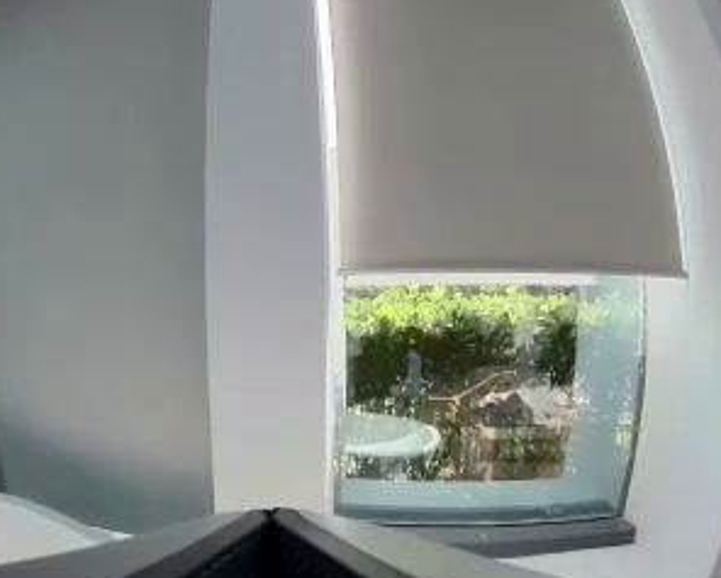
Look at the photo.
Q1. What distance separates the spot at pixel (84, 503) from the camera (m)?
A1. Approximately 0.697 m.

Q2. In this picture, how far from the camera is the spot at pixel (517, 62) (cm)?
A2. Approximately 77.0 cm.

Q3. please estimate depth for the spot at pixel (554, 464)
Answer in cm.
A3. Approximately 92.3 cm.

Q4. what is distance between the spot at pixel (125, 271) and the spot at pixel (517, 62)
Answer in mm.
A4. Approximately 1006 mm.

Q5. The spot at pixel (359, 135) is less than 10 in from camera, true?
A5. No.

